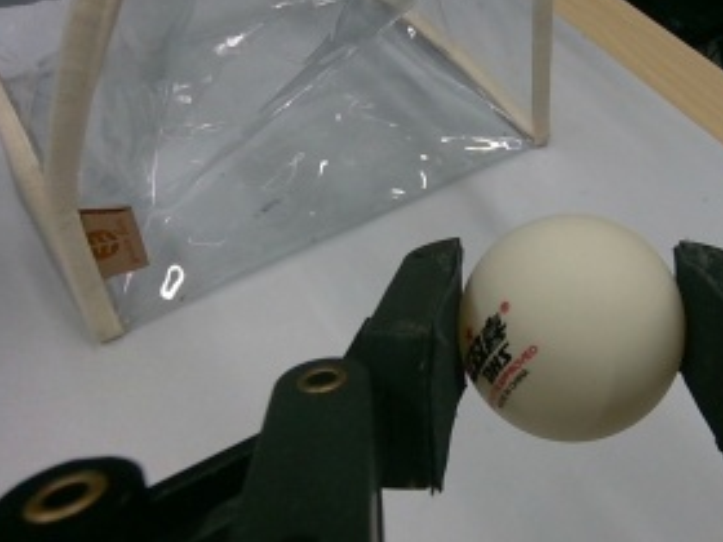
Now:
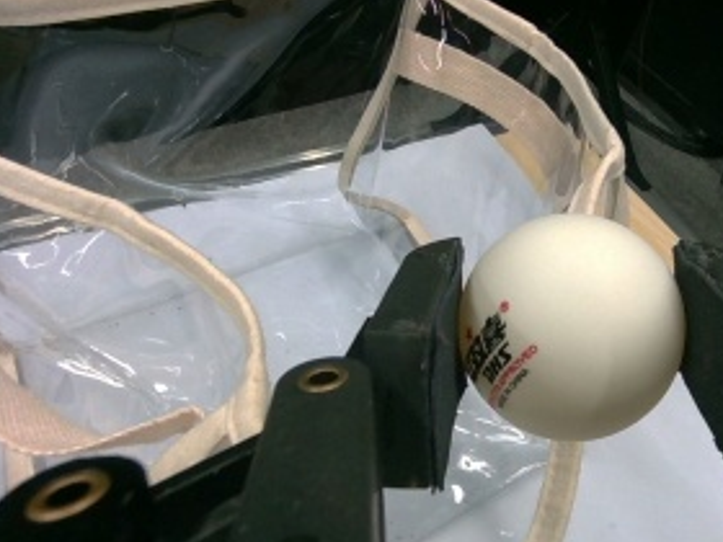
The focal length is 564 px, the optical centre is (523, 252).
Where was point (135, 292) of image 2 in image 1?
hidden
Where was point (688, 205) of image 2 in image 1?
hidden
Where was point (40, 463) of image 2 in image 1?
[43, 152]
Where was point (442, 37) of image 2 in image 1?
out of view
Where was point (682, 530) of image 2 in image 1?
[652, 194]
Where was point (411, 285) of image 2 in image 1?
on the gripper
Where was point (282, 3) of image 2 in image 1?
out of view
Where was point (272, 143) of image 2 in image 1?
out of view
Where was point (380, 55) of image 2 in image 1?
out of view
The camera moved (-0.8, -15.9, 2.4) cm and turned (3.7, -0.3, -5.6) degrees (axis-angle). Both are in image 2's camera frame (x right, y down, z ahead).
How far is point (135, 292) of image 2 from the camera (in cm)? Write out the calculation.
In image 1: hidden, so can't triangulate
Depth ~ 34.0 cm
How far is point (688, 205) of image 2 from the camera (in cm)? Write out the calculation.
In image 1: hidden, so can't triangulate
Depth ~ 145.2 cm
